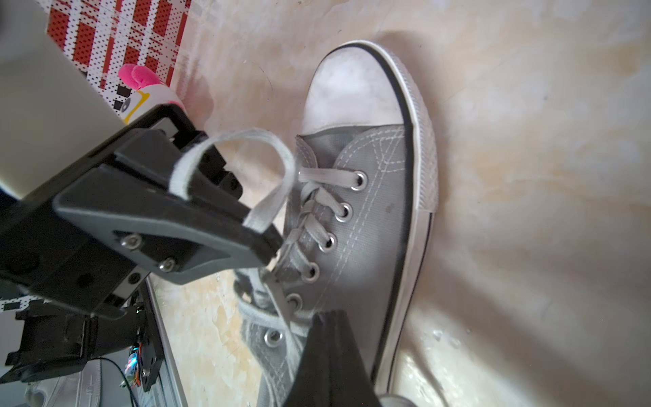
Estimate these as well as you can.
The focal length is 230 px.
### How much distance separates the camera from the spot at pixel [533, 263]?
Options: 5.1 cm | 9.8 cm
9.8 cm

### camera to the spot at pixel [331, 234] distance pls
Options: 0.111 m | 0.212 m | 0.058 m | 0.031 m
0.111 m

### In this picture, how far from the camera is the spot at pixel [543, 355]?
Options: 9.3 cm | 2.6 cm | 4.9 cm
9.3 cm

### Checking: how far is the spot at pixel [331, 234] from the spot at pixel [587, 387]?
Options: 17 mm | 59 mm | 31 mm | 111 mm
111 mm

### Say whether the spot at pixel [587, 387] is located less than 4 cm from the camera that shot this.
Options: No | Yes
No

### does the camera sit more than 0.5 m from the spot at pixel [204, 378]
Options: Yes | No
No

